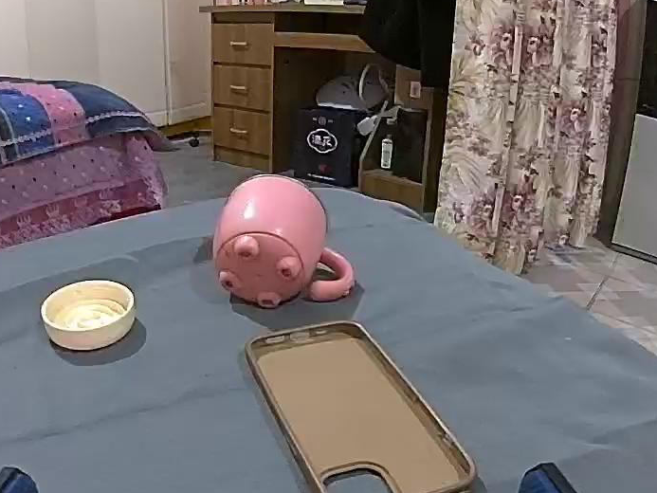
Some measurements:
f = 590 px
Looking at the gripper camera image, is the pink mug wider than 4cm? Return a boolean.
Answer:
True
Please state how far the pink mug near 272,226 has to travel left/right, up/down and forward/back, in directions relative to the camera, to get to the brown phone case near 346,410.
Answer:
Right: 3.9cm, then down: 10.7cm, then back: 7.9cm
